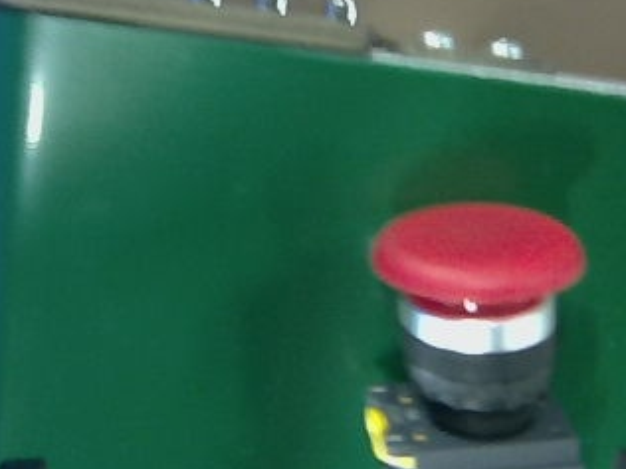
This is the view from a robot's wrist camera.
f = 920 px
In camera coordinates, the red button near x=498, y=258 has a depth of 18 cm.
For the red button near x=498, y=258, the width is 2 cm.
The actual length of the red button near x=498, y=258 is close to 4 cm.
